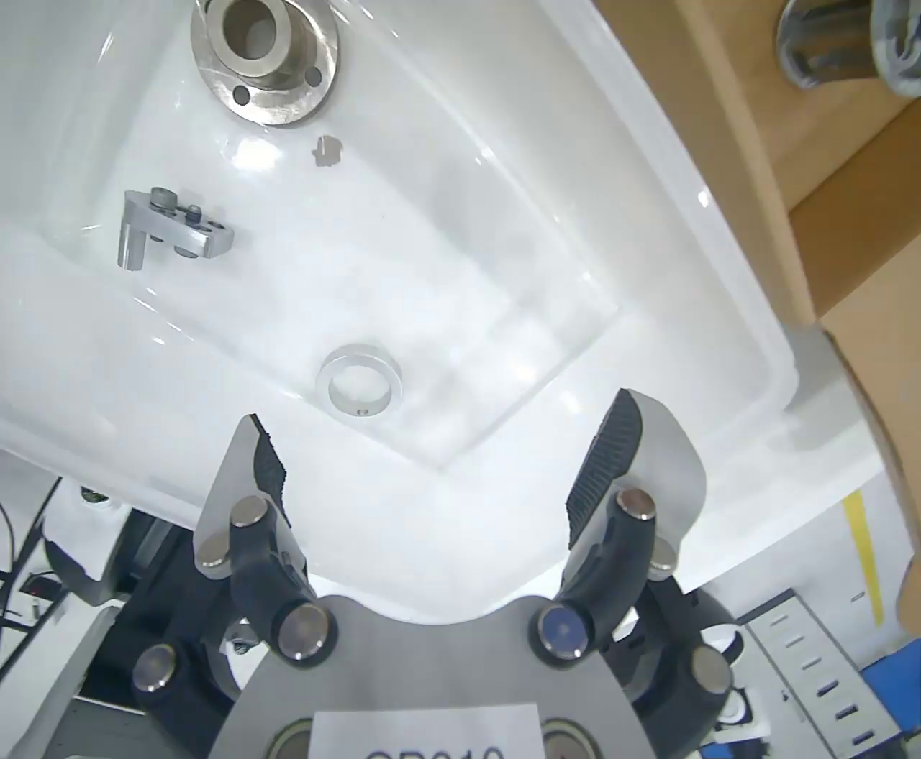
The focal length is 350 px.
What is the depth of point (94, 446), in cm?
22.2
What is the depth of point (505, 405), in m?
0.243
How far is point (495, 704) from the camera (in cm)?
4.9
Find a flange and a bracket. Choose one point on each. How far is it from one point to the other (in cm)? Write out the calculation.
Flange: pixel (264, 54), depth ≈ 12.4 cm
Bracket: pixel (173, 229), depth ≈ 15.0 cm
Gap across the image ≈ 8.0 cm
Depth gap = 15.0 - 12.4 = 2.6 cm
Distance = √(gap across the image² + depth gap²) = √(8.0² + 2.6²) = 8.4 cm
